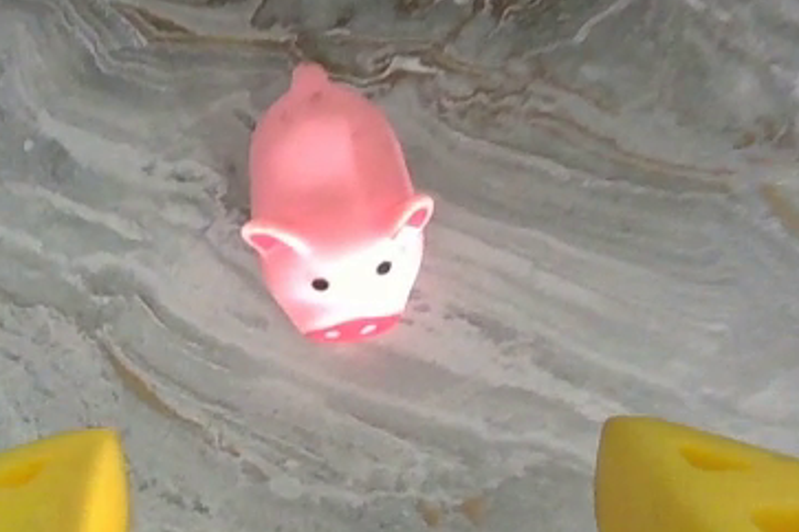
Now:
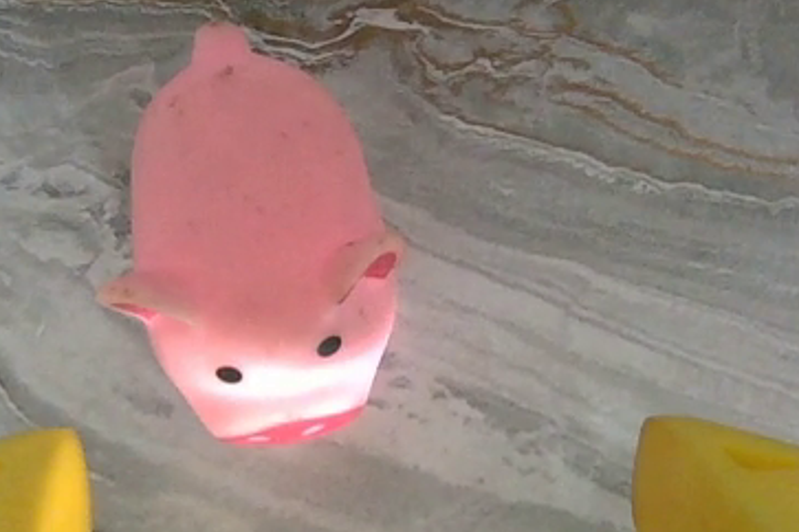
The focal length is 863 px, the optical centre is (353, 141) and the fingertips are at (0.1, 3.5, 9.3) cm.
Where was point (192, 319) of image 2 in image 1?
[298, 247]
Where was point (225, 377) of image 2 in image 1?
[317, 286]
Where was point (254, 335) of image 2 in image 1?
[338, 257]
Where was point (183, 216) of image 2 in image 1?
[290, 184]
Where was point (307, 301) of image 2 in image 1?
[372, 237]
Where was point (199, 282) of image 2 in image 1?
[303, 224]
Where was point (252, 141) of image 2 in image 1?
[335, 139]
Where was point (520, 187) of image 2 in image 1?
[504, 182]
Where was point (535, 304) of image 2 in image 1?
[514, 259]
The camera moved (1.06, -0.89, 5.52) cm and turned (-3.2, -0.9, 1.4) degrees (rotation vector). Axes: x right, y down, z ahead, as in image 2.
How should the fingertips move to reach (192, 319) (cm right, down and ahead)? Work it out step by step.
Same point in image 1: (298, 247)
Lens distortion: small
With the camera's turn undone = (298, 247) rotated by (3.2, 0.9, -1.4) degrees = (314, 199)
Shift in x = 314 - 192 = 122 px
Pixels from centre = 314 - 353 = -39 px
Depth = (focal length * move right - pixels from centre * move ahead) / shift = (863 * 1.06 - (-39) * 5.52) / 122 = (914.78 - (-215.28)) / 122 = 1130.06 / 122 = 9.3 cm
Right of the camera = (x - centre x) * depth / focal length = (192 - 353) * 9.3 / 863 = -1.7 cm
Down from the camera = (y - centre y) * depth / focal length = (319 - 141) * 9.3 / 863 = 1.9 cm
Offset = (right, down, depth) - fingertips = (-1.7, 1.9, 9.3) - (0.1, 3.5, 9.3) = (-1.8, -1.6, 0.0) cm
Between the fingers? maybe
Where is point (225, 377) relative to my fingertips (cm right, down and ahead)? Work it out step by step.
Same point in image 1: (317, 286)
Lens distortion: small
With the camera's turn undone = (317, 286) rotated by (3.2, 0.9, -1.4) degrees = (334, 237)
Shift in y = 237 - 377 = -140 px
Pixels from centre = 237 - 141 = 96 px
Depth = (focal length * move down - pixels from centre * move ahead) / shift = (863 * (-0.89) - 96 * 5.52) / (-140) = (-768.07 - 529.92) / (-140) = -1297.99 / (-140) = 9.3 cm
Right of the camera = (x - centre x) * depth / focal length = (225 - 353) * 9.3 / 863 = -1.4 cm
Down from the camera = (y - centre y) * depth / focal length = (377 - 141) * 9.3 / 863 = 2.5 cm
Offset = (right, down, depth) - fingertips = (-1.4, 2.5, 9.3) - (0.1, 3.5, 9.3) = (-1.5, -1.0, 0.0) cm
Between the fingers? yes
